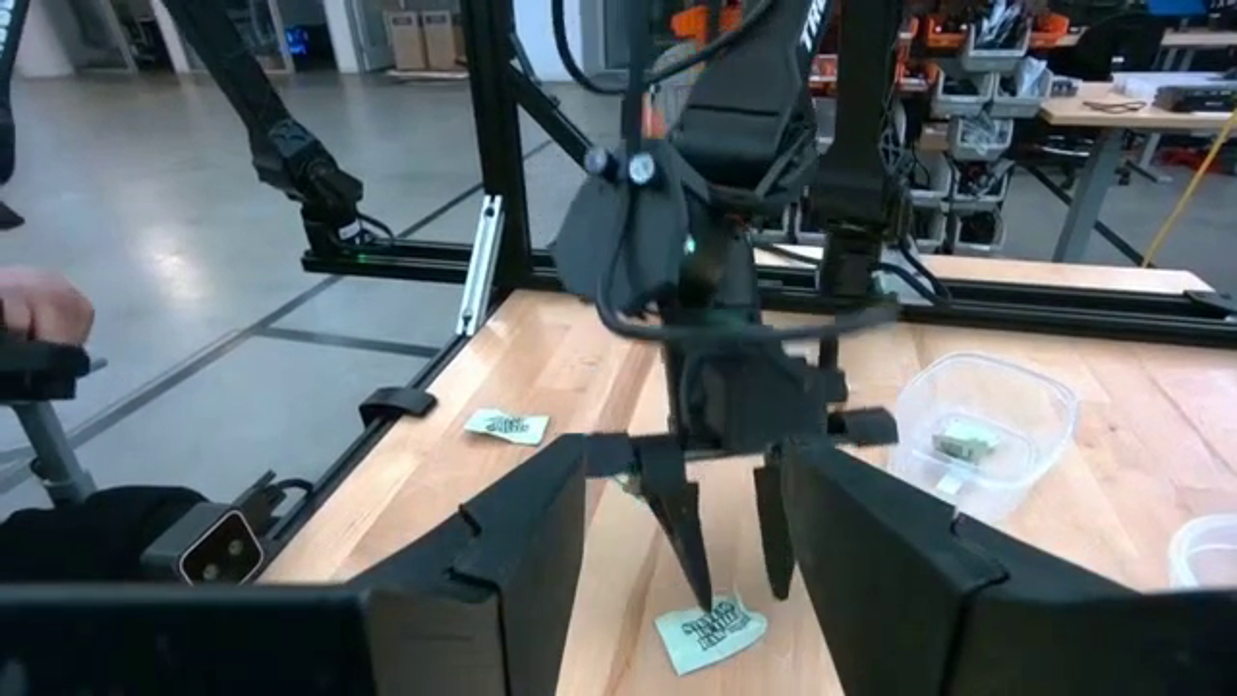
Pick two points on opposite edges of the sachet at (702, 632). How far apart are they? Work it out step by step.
Actual span ~ 5.5 cm
Endpoints: (665, 648), (757, 611)
Span in the image = sqrt((757 - 665)**2 + (648 - 611)**2) = 99 px
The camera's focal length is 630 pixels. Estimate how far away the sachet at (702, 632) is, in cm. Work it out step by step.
Distance from the camera = focal length * actual span / span in the image = 630 * 5.5 / 99 = 35.0 cm
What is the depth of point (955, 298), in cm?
62.5
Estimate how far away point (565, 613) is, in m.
0.088
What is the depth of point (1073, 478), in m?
0.423
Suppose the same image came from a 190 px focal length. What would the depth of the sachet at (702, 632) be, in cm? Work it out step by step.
Distance from the camera = focal length * actual span / span in the image = 190 * 5.5 / 99 = 10.6 cm
